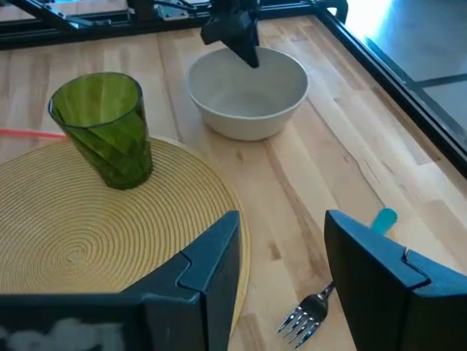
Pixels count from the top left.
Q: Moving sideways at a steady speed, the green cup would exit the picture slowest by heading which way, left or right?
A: Right.
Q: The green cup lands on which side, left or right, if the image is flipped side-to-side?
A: Right.
